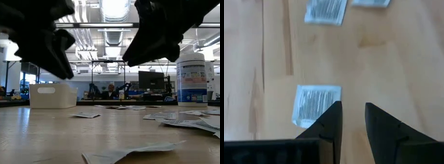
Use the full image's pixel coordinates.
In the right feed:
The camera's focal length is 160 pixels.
Taken left-right from the claw, the packet at (316,105) is located 0.039m to the left.
The camera is separated from the packet at (316,105) by 0.182m.
